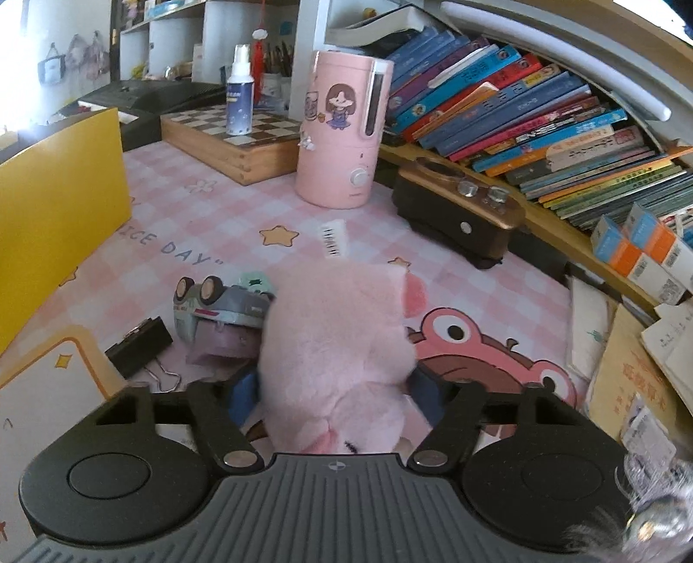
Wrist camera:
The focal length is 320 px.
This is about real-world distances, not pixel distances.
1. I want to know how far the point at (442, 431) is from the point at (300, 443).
About 57 millimeters
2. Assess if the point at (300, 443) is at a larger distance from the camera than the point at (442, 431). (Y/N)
Y
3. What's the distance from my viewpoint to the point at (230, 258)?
About 252 millimeters
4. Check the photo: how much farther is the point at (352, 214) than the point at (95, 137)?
About 133 millimeters
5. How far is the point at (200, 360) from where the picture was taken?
About 172 millimeters
